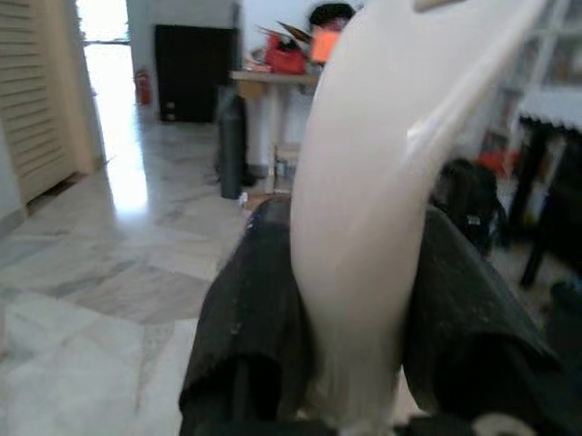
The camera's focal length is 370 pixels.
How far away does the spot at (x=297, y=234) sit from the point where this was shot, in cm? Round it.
6 cm

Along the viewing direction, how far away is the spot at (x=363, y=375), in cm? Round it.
7 cm

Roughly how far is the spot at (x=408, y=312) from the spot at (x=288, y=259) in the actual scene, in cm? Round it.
2 cm

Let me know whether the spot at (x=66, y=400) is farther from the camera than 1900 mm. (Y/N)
N

